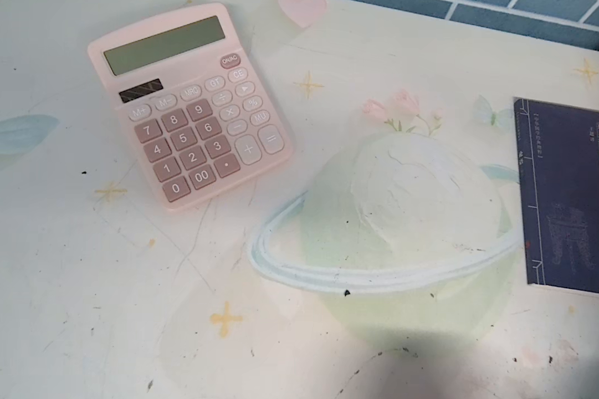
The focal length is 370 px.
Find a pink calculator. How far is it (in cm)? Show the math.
Location: (202, 123)
Opposite edges: (150, 17), (232, 187)
Span in pixels = √((232 − 150)² + (187 − 17)²) = 189 px
Physical span ≈ 14.8 cm
Distance from the camera = focal length × physical span ÷ span in pixels = 370 × 14.8 ÷ 189 = 29.0 cm
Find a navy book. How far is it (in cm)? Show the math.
Location: (587, 211)
Opposite edges: (583, 109), (598, 294)
Span in pixels = √((598 − 583)² + (294 − 109)²) = 186 px
Physical span ≈ 18.3 cm
Distance from the camera = focal length × physical span ÷ span in pixels = 370 × 18.3 ÷ 186 = 36.4 cm
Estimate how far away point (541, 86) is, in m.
0.412
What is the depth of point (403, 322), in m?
0.301
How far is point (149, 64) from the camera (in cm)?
30.5
